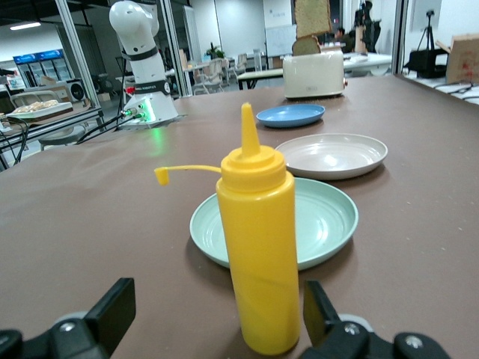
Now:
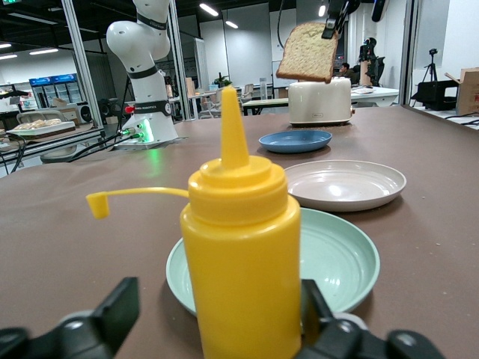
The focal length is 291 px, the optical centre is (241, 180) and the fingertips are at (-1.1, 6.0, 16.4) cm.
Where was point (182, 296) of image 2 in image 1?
[205, 248]
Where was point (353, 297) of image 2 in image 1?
[338, 243]
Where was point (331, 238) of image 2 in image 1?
[320, 201]
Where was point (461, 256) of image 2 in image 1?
[425, 211]
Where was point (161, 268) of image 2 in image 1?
[183, 230]
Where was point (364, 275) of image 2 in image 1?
[347, 227]
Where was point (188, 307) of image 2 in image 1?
[213, 255]
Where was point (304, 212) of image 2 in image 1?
[299, 181]
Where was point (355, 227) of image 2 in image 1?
[340, 192]
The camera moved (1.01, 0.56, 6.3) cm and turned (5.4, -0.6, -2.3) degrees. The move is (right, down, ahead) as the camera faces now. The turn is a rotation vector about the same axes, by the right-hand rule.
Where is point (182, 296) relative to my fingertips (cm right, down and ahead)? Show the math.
In image 1: (205, 248)
Lens distortion: small
Corrected for the turn = (205, 248) rotated by (-5.4, 0.6, 2.3) degrees = (204, 276)
Shift in x = 204 − 182 = 22 px
Pixels from centre = 204 − 241 = -37 px
Depth = (focal length × move right − pixels from centre × move ahead) ÷ shift = (291 × 1.01 − (-37) × 6.3) ÷ 22 = (293.91 − (-233.1)) ÷ 22 = 527.01 ÷ 22 = 24.0 cm
Right of the camera = (x − centre x) × depth ÷ focal length = (182 − 241) × 24.0 ÷ 291 = -4.9 cm
Down from the camera = (y − centre y) × depth ÷ focal length = (296 − 180) × 24.0 ÷ 291 = 9.6 cm
From the fingertips = (right, down, depth) − fingertips = (-4.9, 9.6, 24.0) − (-1.1, 6.0, 16.4) = (-3.8, 3.6, 7.6) cm
Between the fingers? no
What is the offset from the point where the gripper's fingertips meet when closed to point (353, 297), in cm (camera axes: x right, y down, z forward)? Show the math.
In image 1: (338, 243)
Lens distortion: small
Corrected for the turn = (338, 243) rotated by (-5.4, 0.6, 2.3) degrees = (341, 277)
Shift in y = 277 − 297 = -20 px
Pixels from centre = 277 − 180 = 97 px
Depth = (focal length × move down − pixels from centre × move ahead) ÷ shift = (291 × 0.56 − 97 × 6.3) ÷ (-20) = (162.96 − 611.1) ÷ (-20) = -448.14 ÷ (-20) = 22.4 cm
Right of the camera = (x − centre x) × depth ÷ focal length = (353 − 241) × 22.4 ÷ 291 = 8.6 cm
Down from the camera = (y − centre y) × depth ÷ focal length = (297 − 180) × 22.4 ÷ 291 = 9.0 cm
From the fingertips = (right, down, depth) − fingertips = (8.6, 9.0, 22.4) − (-1.1, 6.0, 16.4) = (9.7, 3.0, 6.0) cm
Between the fingers? no
